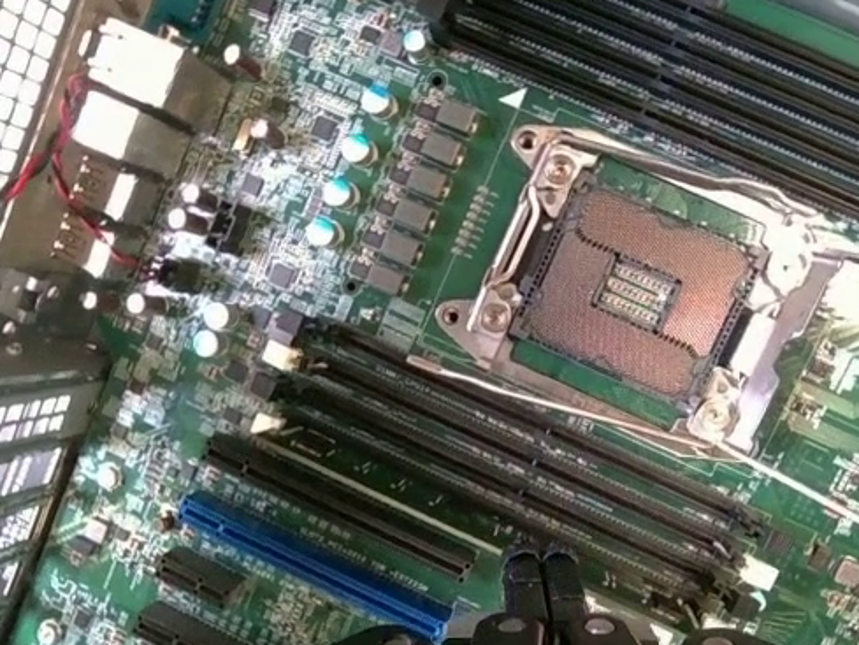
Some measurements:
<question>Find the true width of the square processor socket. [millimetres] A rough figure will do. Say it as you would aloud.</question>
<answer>Sixty millimetres.</answer>
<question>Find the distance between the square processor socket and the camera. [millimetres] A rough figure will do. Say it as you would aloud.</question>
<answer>Two hundred four millimetres.</answer>
